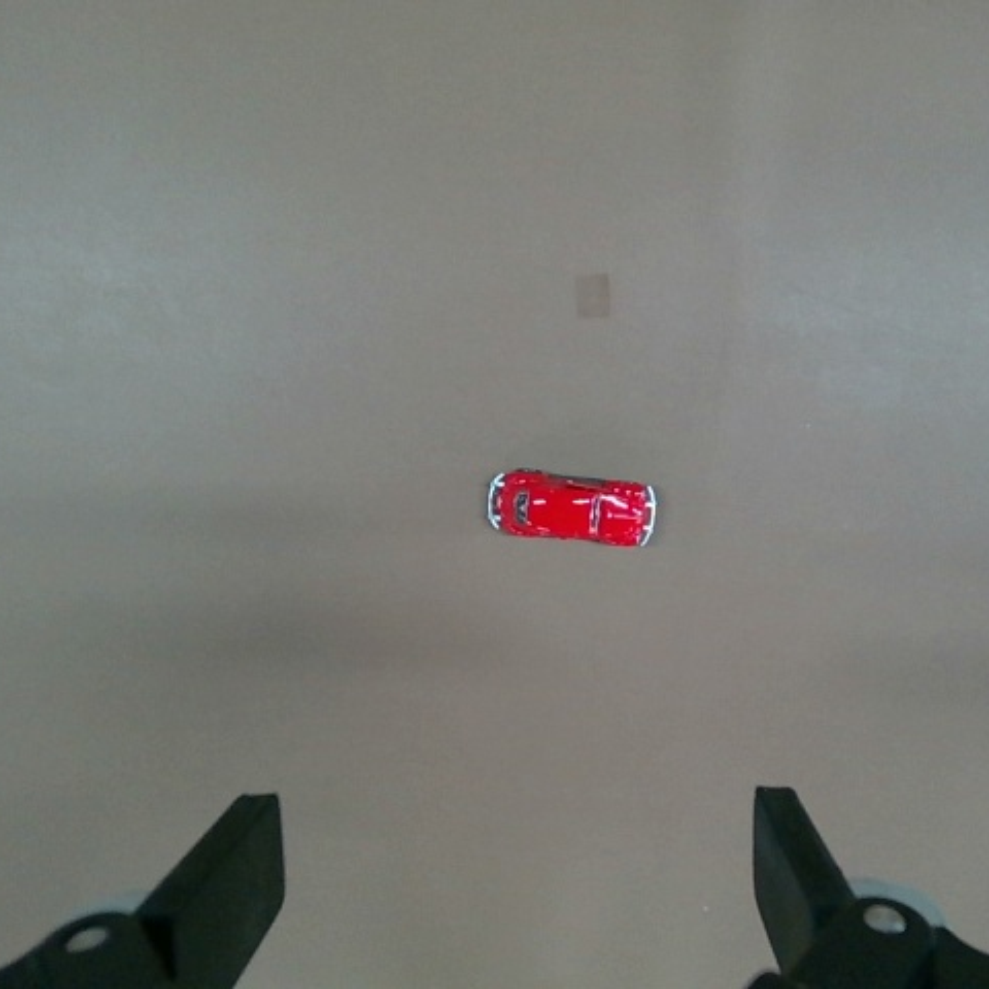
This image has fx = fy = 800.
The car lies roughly 39.1 centimetres from the fingertips.
